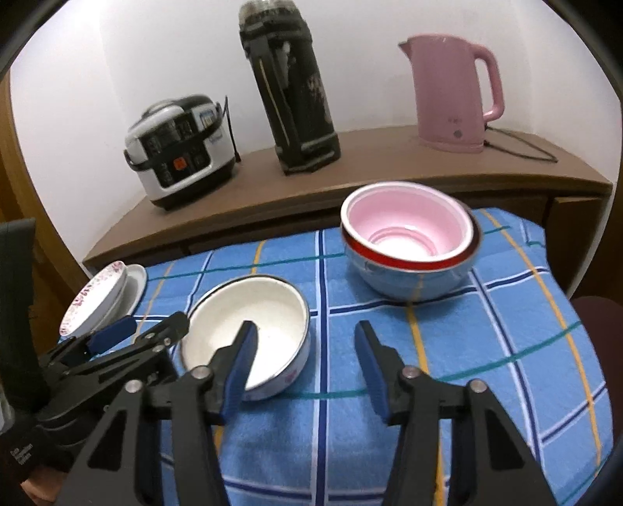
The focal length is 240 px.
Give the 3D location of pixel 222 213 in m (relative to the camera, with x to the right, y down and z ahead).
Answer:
(-0.121, -0.078, 0.333)

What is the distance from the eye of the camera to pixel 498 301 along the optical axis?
0.549 feet

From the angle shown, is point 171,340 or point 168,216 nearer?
point 171,340

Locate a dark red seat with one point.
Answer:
[600, 311]

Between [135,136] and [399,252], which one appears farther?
[135,136]

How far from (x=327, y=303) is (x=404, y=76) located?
2.155 ft

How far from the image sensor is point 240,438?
142 millimetres

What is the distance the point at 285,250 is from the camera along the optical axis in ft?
0.974

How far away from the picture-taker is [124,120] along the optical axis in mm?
531

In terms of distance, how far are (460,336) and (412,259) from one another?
8.3 centimetres

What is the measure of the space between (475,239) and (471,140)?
0.303 m

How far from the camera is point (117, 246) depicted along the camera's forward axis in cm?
38.7

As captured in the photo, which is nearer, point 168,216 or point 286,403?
point 286,403

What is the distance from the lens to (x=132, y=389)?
62mm

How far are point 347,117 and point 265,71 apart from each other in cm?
38.7

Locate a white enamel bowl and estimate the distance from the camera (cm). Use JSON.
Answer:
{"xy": [249, 311], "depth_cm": 21.1}

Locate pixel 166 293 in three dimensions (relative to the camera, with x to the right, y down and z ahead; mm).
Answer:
(-193, 37, 294)

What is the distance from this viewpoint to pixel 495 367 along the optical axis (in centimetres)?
12.8

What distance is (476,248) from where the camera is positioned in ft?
0.481
